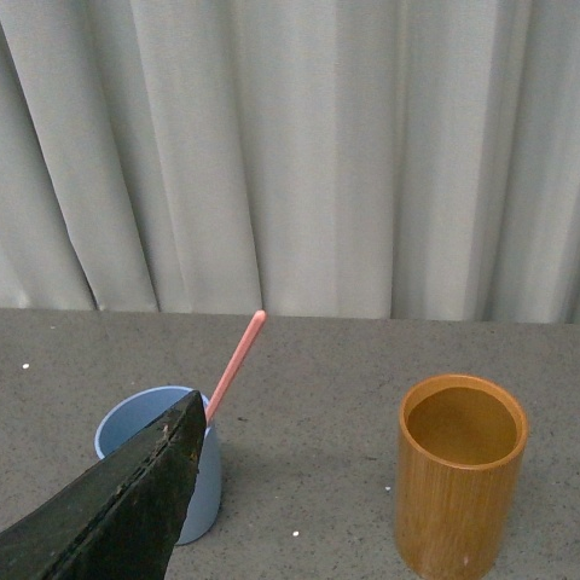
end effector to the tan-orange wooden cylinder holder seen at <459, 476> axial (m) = 0.115
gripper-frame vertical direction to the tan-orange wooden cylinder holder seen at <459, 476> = down
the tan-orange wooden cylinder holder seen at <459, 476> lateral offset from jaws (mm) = right 54
